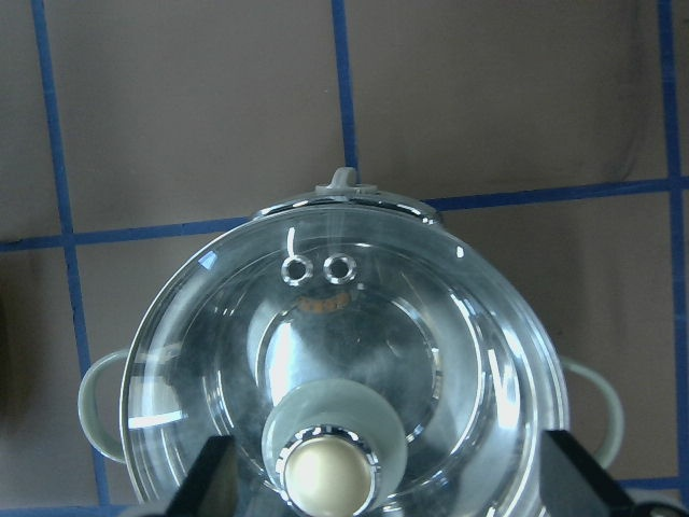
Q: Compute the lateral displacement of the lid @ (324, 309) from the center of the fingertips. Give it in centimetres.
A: My estimate is 2.6 cm left.
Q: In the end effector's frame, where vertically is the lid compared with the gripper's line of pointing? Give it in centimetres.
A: Target offset 1.7 cm up.
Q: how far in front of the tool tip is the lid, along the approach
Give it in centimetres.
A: That'd be 13.3 cm.
